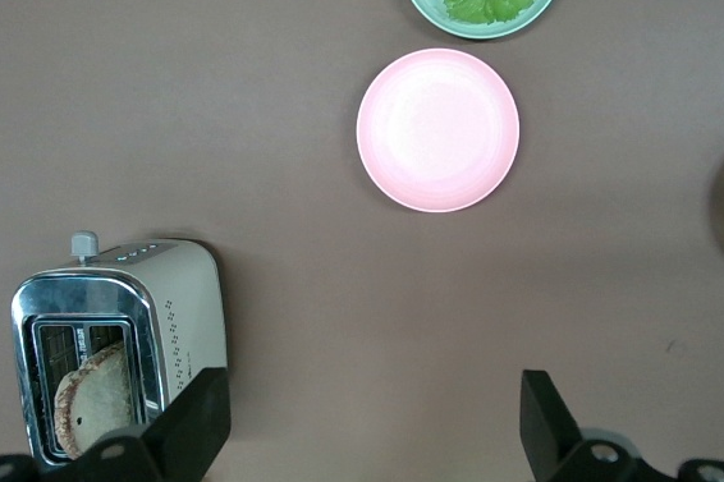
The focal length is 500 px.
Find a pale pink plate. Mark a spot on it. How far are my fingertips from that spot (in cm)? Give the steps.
Where the fingertips would meet: at (374, 399), depth ≈ 16.4 cm
Pale pink plate: at (436, 124), depth ≈ 63.2 cm
Forward = object depth - fingertip depth = 63.2 - 16.4 = 46.8 cm
Right of the fingertips ≈ 5.0 cm
Down from the fingertips ≈ -17.4 cm
Distance = √(forward² + right² + down²) = √(46.8² + 5.0² + (-17.4)²) = 50.2 cm
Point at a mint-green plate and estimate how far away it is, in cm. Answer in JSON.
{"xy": [431, 1], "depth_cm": 60.3}
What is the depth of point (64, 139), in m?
0.65
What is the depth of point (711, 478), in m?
0.10
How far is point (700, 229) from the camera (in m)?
0.64
